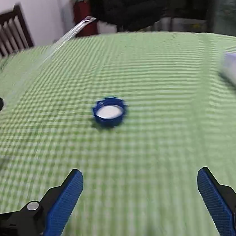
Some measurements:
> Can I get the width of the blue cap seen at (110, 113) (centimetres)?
The breadth of the blue cap seen at (110, 113) is about 5.1cm.
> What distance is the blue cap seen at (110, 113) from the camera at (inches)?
Measured from the camera, the blue cap seen at (110, 113) is 10.3in away.
